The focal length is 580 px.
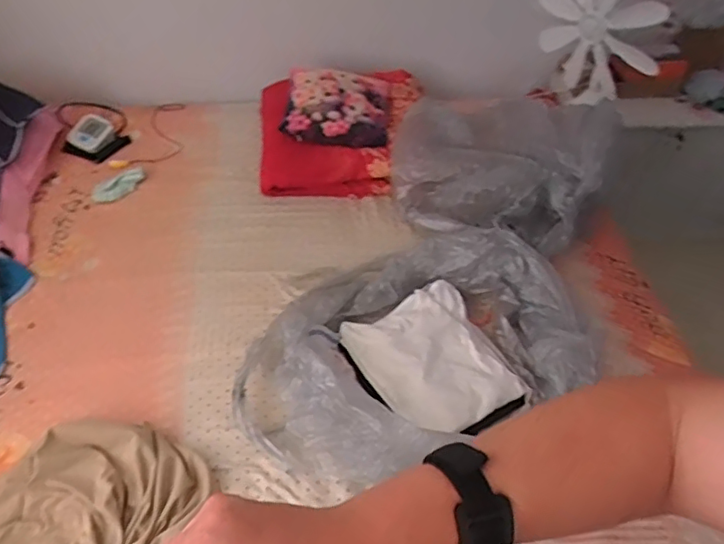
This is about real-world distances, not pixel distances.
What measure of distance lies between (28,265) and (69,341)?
10.68 inches

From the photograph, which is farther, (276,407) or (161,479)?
(276,407)

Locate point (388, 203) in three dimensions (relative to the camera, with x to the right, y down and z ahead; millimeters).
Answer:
(74, -191, 1625)

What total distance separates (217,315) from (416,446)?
0.609m

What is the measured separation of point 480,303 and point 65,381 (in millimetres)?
966

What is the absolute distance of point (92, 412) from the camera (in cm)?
124.6

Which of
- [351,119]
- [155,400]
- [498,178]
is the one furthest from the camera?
[351,119]

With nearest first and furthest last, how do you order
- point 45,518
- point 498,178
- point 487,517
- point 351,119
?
point 487,517, point 45,518, point 498,178, point 351,119

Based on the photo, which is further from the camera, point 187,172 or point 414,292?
point 187,172

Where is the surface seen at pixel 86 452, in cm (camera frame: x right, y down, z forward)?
(-53.0, 34.7, 111.8)

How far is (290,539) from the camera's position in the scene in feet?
1.042

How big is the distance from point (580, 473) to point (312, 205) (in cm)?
130.8

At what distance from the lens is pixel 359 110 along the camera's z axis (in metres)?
1.599

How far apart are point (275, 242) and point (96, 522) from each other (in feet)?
2.457

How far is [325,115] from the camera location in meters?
1.581

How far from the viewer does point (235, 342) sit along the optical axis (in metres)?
1.346

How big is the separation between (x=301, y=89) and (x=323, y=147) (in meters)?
0.209

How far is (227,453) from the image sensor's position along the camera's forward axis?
3.850 feet

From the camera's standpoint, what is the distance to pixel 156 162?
1.700m

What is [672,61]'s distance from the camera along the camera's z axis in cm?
140.9

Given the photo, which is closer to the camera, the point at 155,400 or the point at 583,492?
the point at 583,492

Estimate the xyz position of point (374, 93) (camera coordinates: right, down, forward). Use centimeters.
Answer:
(3.6, -51.0, 166.3)

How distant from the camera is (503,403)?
119.3cm
